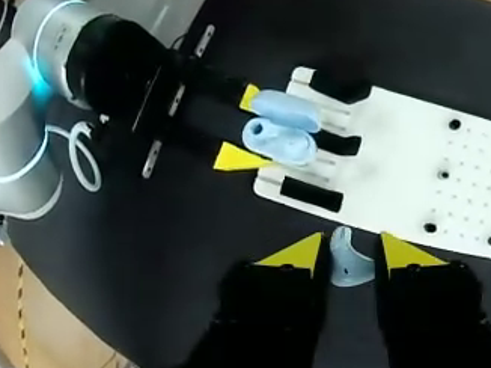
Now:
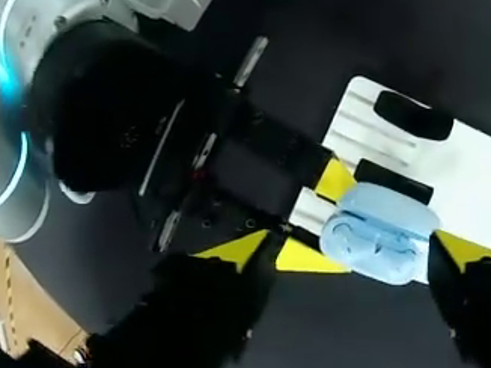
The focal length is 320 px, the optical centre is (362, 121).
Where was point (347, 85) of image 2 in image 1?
[291, 75]
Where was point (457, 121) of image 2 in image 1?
[383, 89]
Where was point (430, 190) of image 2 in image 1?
[357, 139]
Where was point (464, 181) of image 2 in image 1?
[394, 135]
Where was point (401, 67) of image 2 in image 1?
[336, 56]
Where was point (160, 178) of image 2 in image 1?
[145, 122]
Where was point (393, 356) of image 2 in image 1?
[363, 314]
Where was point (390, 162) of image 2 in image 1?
[330, 128]
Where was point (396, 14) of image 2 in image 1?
[327, 18]
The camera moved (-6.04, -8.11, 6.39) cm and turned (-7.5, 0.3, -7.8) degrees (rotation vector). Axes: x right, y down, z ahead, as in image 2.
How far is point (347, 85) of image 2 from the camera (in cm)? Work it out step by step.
Same point in image 1: (291, 75)
Lens distortion: small
Without the rotation = (291, 75) rotated by (7.5, -0.3, 7.8) degrees = (297, 21)
Shift in y = 21 − 85 = -64 px
Pixels from centre = 21 − 121 = -100 px
Depth = (focal length × move down − pixels from centre × move ahead) / shift = (320 × (-8.11) − (-100) × 6.39) / (-64) = (-2595.2 − (-639)) / (-64) = -1956.2 / (-64) = 30.6 cm
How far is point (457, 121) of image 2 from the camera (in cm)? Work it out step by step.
Same point in image 1: (383, 89)
Lens distortion: small
Without the rotation = (383, 89) rotated by (7.5, -0.3, 7.8) degrees = (389, 49)
Shift in y = 49 − 121 = -72 px
Pixels from centre = 49 − 121 = -72 px
Depth = (focal length × move down − pixels from centre × move ahead) / shift = (320 × (-8.11) − (-72) × 6.39) / (-72) = (-2595.2 − (-460.08)) / (-72) = -2135.12 / (-72) = 29.7 cm
